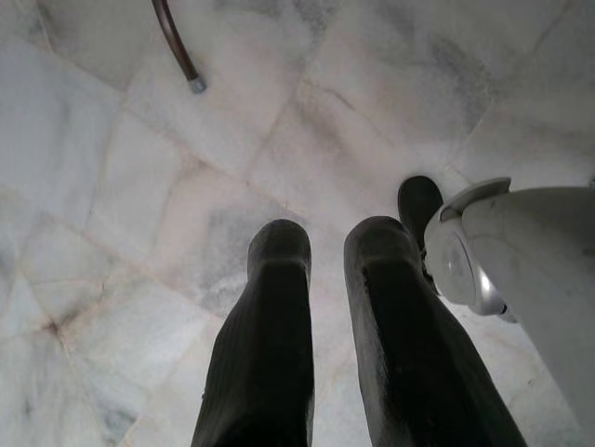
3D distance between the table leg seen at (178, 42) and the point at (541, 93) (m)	0.538
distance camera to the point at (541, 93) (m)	0.544
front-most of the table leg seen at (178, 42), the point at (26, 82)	table leg seen at (178, 42)
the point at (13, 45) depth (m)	0.671
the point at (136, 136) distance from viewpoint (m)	0.653
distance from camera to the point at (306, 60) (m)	0.587
